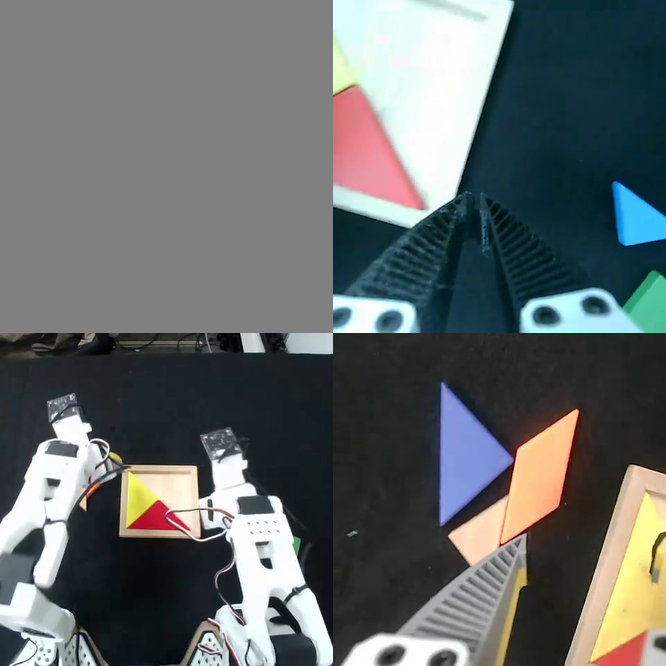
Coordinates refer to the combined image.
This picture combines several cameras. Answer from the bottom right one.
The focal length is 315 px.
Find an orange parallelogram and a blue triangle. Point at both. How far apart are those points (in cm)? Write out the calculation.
Orange parallelogram: at (539, 476), depth ≈ 15.3 cm
Blue triangle: at (467, 454), depth ≈ 14.1 cm
Difference in the image plane ≈ 3.3 cm
Depth difference = 15.3 − 14.1 = 1.2 cm
Distance = √(difference in the image plane² + depth difference²) = √(3.3² + 1.2²) = 3.5 cm
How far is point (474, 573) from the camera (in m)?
0.103
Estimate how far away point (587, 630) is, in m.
0.166
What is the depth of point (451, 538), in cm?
15.3
